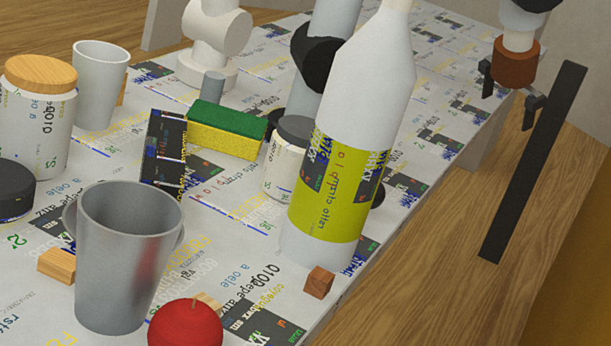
Depth to the spot at (x=272, y=160), please. (in centimeters)
Answer: ~97.6 cm
Distance of the spot at (x=534, y=243) from the lens in centimeters?
Answer: ~289.0 cm
hey which is further back, the cup seen at (x=119, y=258) or the bottle seen at (x=351, y=141)
Answer: the bottle
hey which is further back, the block seen at (x=58, y=265) or the sponge seen at (x=225, y=130)
Answer: the sponge
